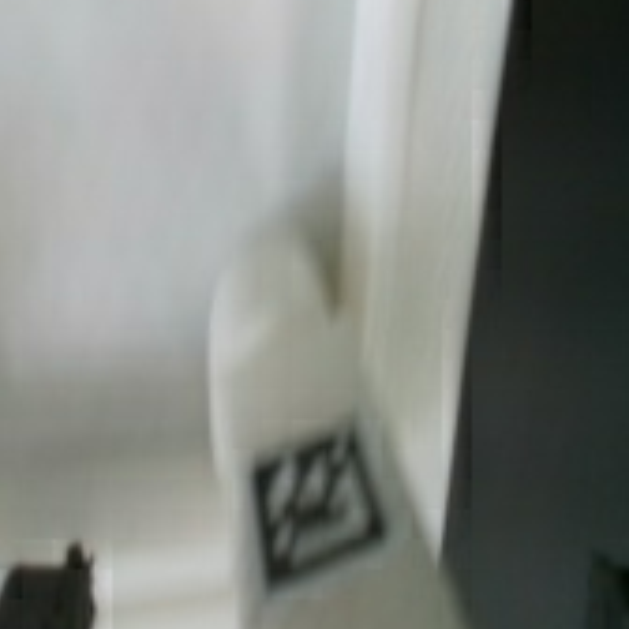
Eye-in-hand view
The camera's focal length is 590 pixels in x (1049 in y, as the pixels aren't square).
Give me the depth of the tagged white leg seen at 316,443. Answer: 111 millimeters
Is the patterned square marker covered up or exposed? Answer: The marker is exposed, facing the camera.
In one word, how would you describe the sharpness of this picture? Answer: Blurry
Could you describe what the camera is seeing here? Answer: A white, rounded piece with a black-and-white square marker on it extends up from the bottom of the view, next to a pale vertical edge or panel. The left side is a plain whitish-grey surface, and the right side is a large dark area. Small dark parts, probably the gripper's own, poke in at the two bottom corners.
